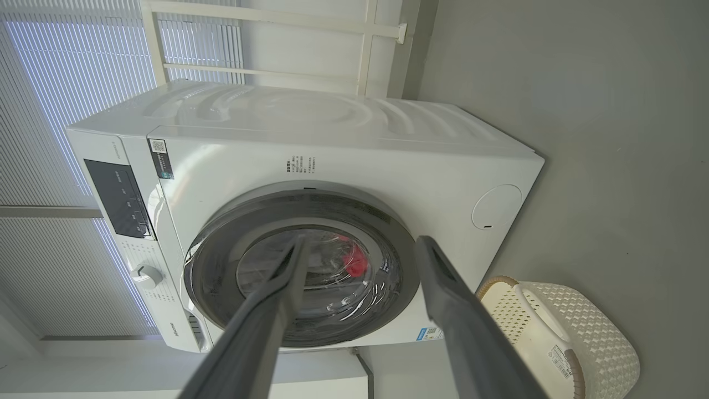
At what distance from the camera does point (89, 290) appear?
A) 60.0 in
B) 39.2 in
A)
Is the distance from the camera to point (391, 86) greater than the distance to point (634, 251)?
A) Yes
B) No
A)
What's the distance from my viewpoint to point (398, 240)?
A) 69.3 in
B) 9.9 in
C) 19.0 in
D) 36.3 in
C)
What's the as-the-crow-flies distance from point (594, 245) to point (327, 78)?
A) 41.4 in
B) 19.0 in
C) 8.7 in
A)
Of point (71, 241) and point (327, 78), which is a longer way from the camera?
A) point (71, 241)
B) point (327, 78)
A)
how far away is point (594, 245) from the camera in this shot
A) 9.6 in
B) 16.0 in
B)
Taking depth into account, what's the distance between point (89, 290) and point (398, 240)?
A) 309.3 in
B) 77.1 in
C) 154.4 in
B)
